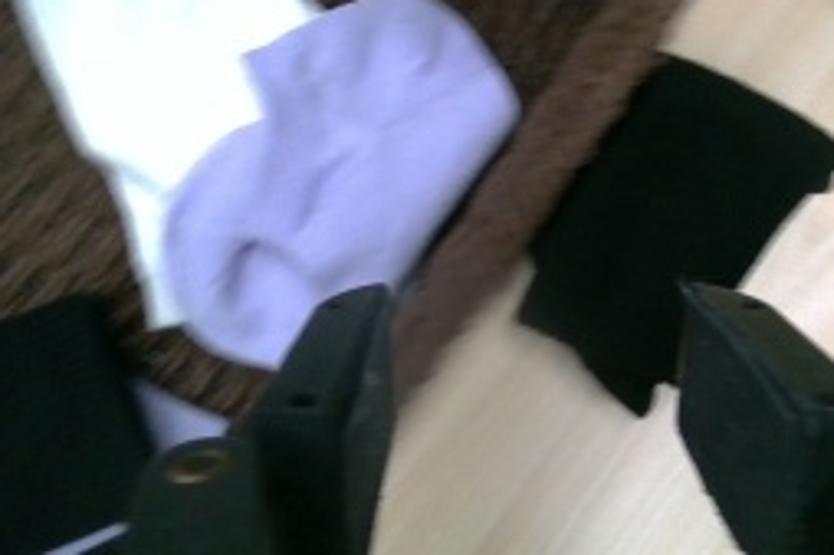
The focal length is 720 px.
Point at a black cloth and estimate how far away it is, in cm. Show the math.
Position in the image: (697, 175)
Edges: (568, 343), (764, 96)
Span in the image = sqrt((764 - 568)^2 + (343 - 96)^2) = 315 px
Real span: about 11.1 cm
Depth = focal length * real span / span in the image = 720 * 11.1 / 315 = 25.4 cm
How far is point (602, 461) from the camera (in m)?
0.28
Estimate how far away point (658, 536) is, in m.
0.29
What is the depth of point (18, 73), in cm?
22.7
